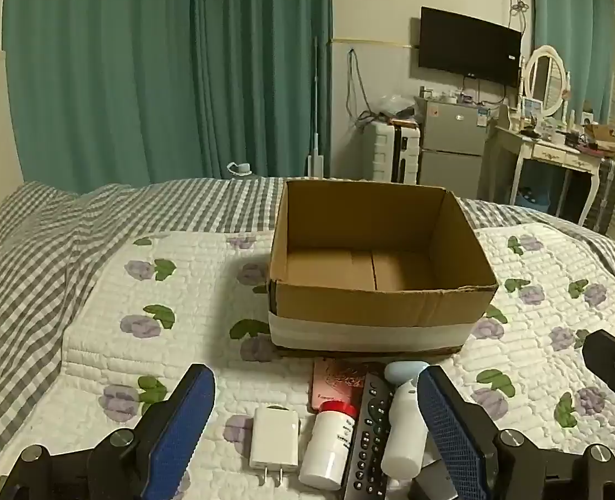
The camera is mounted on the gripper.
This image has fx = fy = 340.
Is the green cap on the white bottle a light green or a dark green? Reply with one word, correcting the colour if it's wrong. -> Red
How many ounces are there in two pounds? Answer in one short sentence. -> There are 32 ounces in two pounds.
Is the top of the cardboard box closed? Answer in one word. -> No
How far does the black remote @ <367, 453> lie from the point of view of this shot? Roughly is fine. Answer in a sentence. -> The camera is 238 millimeters from the black remote @ <367, 453>.
Check whether the distance from the camera to the red cap @ <338, 407> exceeds 400 millimeters. -> Nope
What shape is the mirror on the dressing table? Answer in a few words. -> An upright oval
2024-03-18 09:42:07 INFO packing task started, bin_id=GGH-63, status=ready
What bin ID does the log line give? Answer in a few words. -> GGH-63
